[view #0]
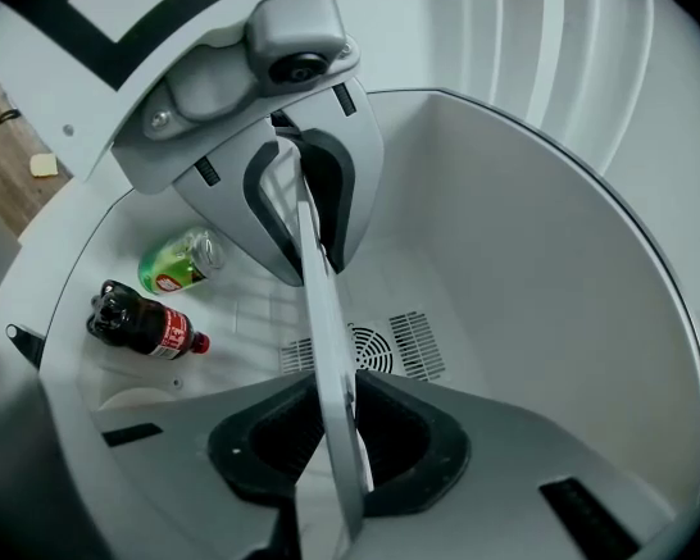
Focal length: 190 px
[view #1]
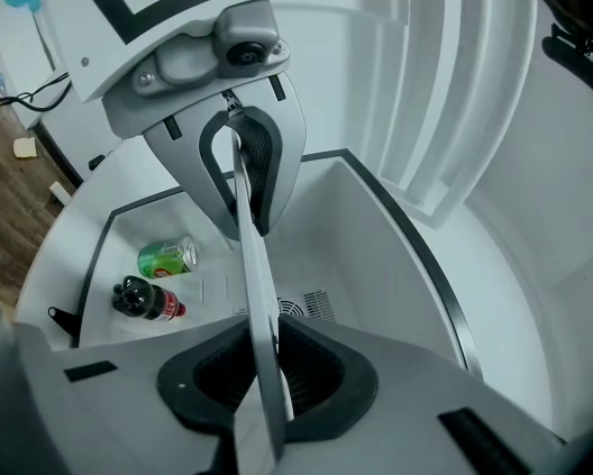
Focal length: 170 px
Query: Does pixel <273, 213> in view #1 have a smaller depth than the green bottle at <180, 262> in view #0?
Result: Yes
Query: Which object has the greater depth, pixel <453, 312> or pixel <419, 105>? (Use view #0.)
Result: Pixel <453, 312>
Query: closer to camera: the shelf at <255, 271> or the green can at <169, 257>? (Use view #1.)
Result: The shelf
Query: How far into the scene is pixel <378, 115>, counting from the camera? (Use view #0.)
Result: 6.2 inches
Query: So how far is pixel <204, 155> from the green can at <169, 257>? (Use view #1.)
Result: 9.4 inches
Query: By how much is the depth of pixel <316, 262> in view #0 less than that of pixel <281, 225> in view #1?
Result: 9.0 inches
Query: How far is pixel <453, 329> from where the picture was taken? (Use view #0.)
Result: 9.0 inches
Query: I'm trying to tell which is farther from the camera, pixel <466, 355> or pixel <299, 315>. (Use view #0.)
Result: Pixel <299, 315>
